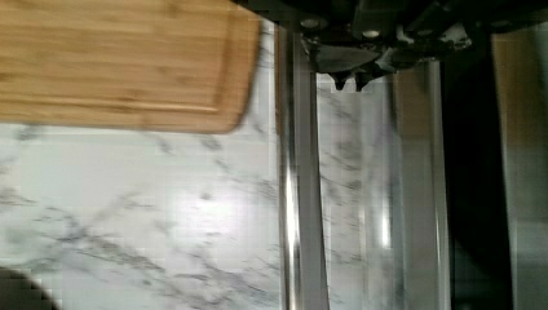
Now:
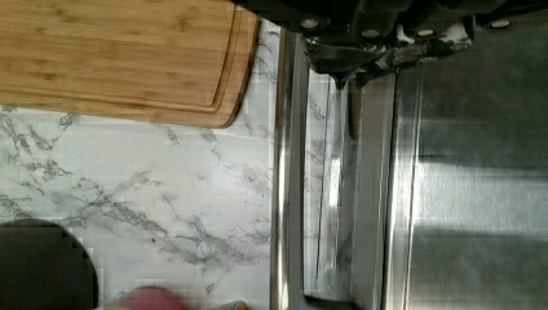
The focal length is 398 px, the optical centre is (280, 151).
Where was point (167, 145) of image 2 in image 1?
[158, 158]
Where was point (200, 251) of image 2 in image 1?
[209, 292]
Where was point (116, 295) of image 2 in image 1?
out of view
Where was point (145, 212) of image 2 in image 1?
[133, 246]
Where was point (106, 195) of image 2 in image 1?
[81, 227]
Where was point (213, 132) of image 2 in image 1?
[217, 139]
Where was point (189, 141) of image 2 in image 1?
[186, 151]
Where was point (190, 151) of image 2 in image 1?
[189, 164]
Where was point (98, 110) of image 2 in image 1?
[68, 118]
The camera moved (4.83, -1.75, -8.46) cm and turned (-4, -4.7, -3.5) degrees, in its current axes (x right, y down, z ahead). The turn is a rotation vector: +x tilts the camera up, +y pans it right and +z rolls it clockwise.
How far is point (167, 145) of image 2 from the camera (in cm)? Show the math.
In image 1: (158, 158)
Lens distortion: small
With the camera's turn undone = (158, 158) rotated by (4, 4.7, 3.5) degrees = (193, 124)
Shift in x = 193 - 167 = 26 px
Pixels from centre = 193 - 280 = -87 px
Depth = (focal length · move right - pixels from centre · move ahead) / shift = (398 · 4.83 - (-87) · (-8.46)) / 26 = (1922.34 - 736.02) / 26 = 1186.32 / 26 = 45.6 cm
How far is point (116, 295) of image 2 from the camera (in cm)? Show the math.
In image 1: out of view, so can't triangulate
Estimated depth ≈ 45.4 cm
